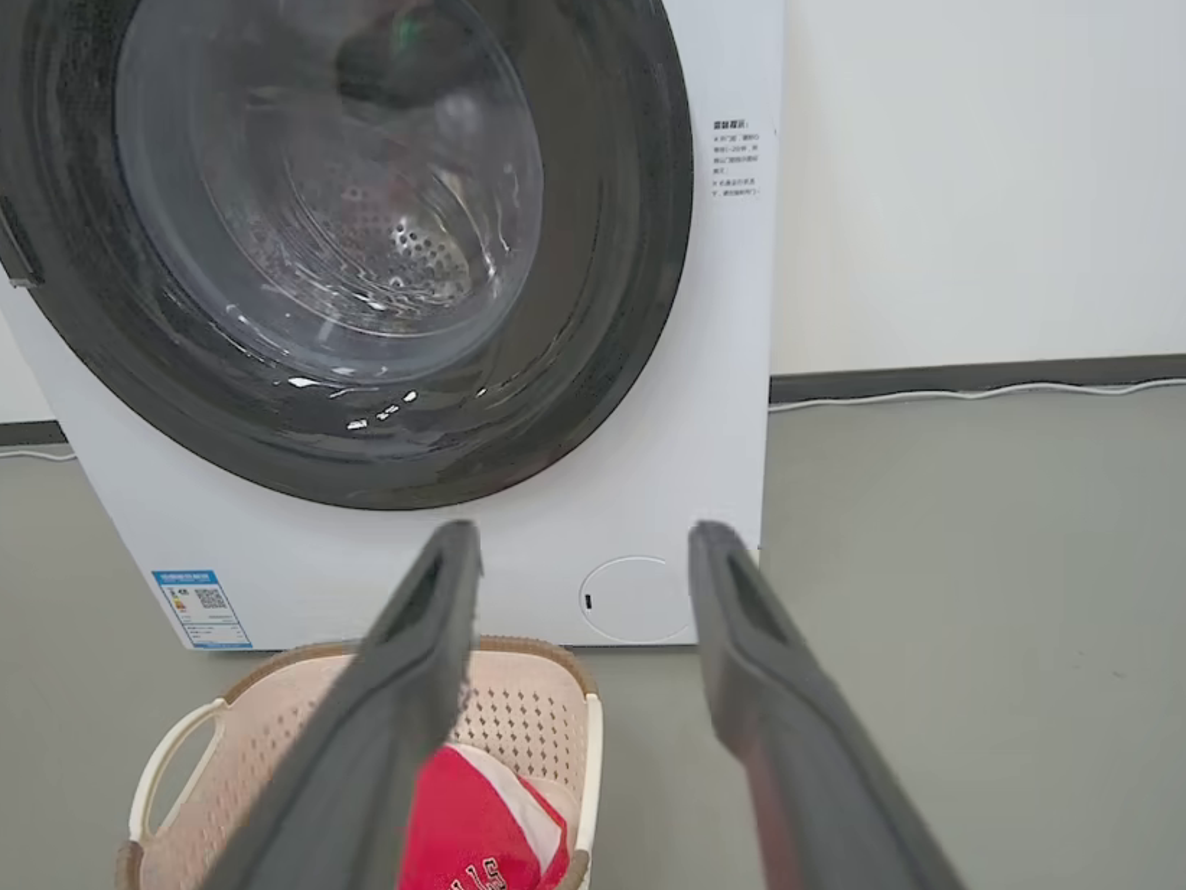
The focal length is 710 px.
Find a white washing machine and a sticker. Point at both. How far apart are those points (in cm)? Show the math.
White washing machine: at (351, 143), depth ≈ 51.7 cm
Sticker: at (736, 146), depth ≈ 46.5 cm
Offset across the image ≈ 27.1 cm
Depth offset = 51.7 − 46.5 = 5.2 cm
Distance = √(offset across the image² + depth offset²) = √(27.1² + 5.2²) = 27.6 cm
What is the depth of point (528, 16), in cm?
41.6
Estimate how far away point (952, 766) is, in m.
0.589
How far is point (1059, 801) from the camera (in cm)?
55.2
